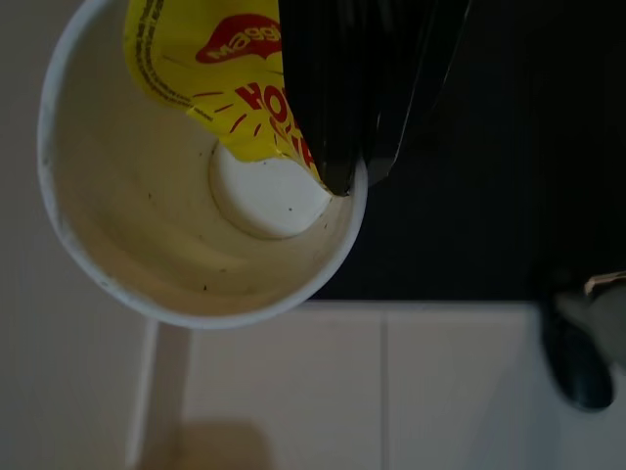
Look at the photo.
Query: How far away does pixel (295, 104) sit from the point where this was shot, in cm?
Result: 6.9 cm
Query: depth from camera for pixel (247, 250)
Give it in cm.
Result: 15.1 cm
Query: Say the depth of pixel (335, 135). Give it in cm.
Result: 7.2 cm
